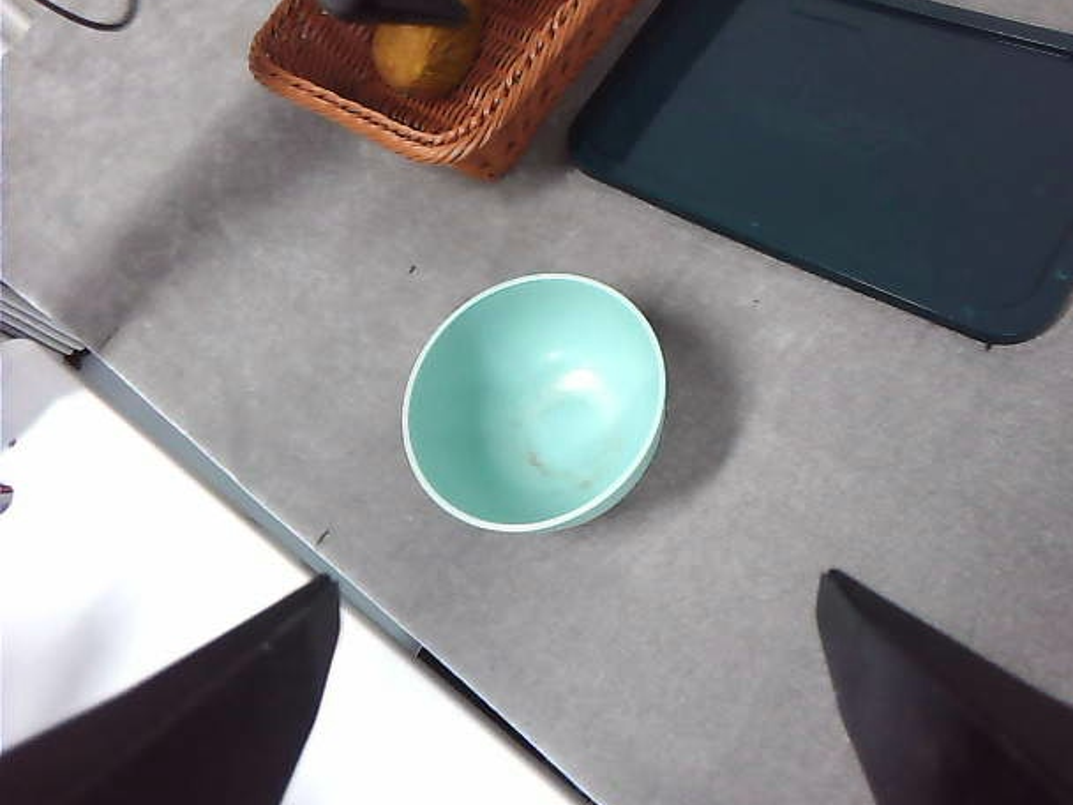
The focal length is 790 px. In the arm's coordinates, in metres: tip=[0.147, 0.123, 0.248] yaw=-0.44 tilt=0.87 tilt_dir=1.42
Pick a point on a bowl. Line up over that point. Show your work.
Bowl: pixel (533, 401)
Spot straight below the gripper: (761, 721)
Offset right in the picture ≈ -0.097 m
Offset up in the picture ≈ 0.150 m
Picture right, in the arm's axes = (cos(yaw), sin(yaw)) = (cos(-0.44), sin(-0.44)) = (0.905, -0.426)
Picture up, in the arm's axes = (-sin(yaw), cos(yaw)) = (0.426, 0.905)
Move = offset right × picture right + offset up × picture up = -0.097 × (0.905, -0.426) + 0.150 × (0.426, 0.905) = (-0.024, 0.177) m
New position = tip + move = (0.147, 0.123) + (-0.024, 0.177) = (0.123, 0.300) m
Length of the move = √((-0.024)² + 0.177²) = 0.179 m
Already lined up (within 0.02 m)? 0.179 ≥ 0.02, so no
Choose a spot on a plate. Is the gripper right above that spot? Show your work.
Plate: pixel (865, 145)
Spot straight below the gripper: (761, 721)
Offset right in the picture ≈ 0.077 m
Offset up in the picture ≈ 0.266 m
Picture right, in the arm's axes = (cos(yaw), sin(yaw)) = (cos(-0.44), sin(-0.44)) = (0.905, -0.426)
Picture up, in the arm's axes = (-sin(yaw), cos(yaw)) = (0.426, 0.905)
Move = offset right × picture right + offset up × picture up = 0.077 × (0.905, -0.426) + 0.266 × (0.426, 0.905) = (0.183, 0.208) m
New position = tip + move = (0.147, 0.123) + (0.183, 0.208) = (0.330, 0.331) m
Length of the move = √(0.183² + 0.208²) = 0.277 m
Lined up (within 0.02 m)? 0.277 ≥ 0.02, so no
